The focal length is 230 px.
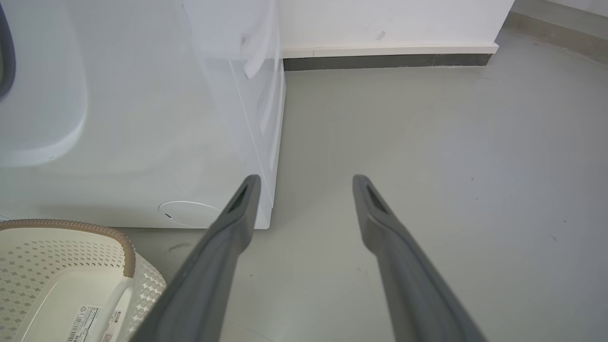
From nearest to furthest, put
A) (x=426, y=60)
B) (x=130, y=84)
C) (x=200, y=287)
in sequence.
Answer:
(x=200, y=287) → (x=130, y=84) → (x=426, y=60)

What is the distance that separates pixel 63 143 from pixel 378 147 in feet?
1.857

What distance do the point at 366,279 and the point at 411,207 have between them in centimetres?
17.4

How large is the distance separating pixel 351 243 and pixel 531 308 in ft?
0.969

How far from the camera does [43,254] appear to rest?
381 mm

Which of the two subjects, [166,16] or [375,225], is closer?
[375,225]

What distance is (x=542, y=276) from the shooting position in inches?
14.70

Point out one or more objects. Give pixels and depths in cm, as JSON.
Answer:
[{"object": "washing machine", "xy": [142, 119], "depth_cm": 22.2}]

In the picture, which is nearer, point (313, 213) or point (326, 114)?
point (313, 213)

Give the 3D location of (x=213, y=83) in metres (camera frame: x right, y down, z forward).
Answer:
(-0.075, -0.071, 0.196)

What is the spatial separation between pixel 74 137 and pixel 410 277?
0.353m

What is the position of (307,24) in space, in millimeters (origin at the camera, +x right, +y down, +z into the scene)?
(13, -439, 715)

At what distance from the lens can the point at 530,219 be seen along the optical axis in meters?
0.437

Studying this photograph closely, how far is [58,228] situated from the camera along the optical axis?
330 mm

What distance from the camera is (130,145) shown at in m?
0.252

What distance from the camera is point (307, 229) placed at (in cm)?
46.0

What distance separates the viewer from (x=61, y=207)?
384 millimetres

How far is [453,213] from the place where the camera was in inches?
18.03
